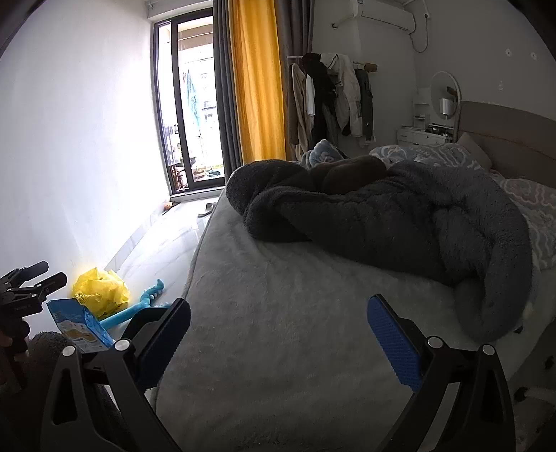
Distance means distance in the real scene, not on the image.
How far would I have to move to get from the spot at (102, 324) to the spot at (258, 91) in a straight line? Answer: 2099 mm
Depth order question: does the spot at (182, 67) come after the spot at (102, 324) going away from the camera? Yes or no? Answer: yes
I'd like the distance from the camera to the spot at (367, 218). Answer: 425 mm
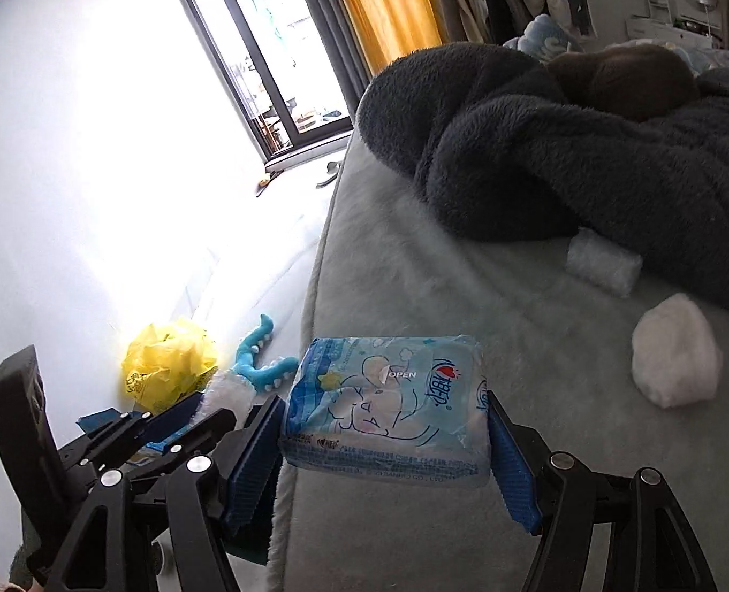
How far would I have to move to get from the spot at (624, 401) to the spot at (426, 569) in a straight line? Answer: 145 mm
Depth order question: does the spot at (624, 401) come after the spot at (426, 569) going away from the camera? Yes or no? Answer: yes
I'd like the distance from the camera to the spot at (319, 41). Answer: 1633 mm
